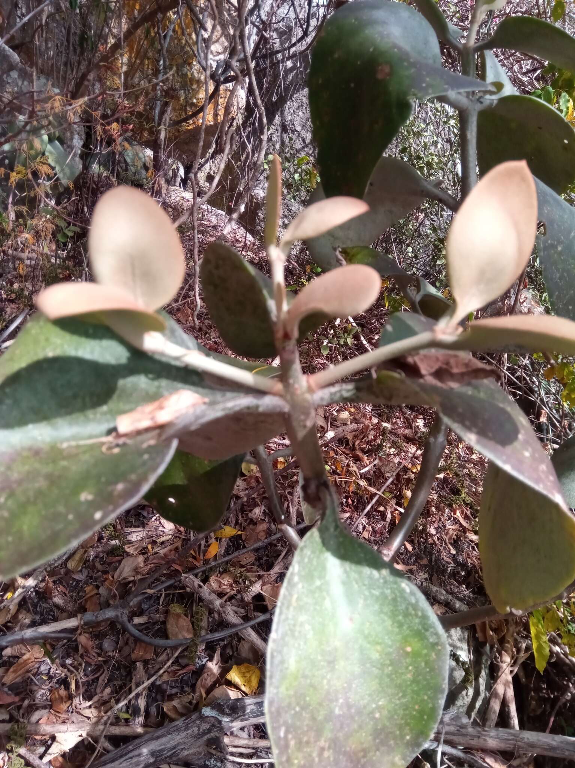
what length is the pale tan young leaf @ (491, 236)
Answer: 0.051 metres
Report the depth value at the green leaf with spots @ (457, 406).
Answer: 0.198 metres
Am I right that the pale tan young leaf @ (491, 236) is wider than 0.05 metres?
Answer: no
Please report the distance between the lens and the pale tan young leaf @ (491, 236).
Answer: 0.177 metres
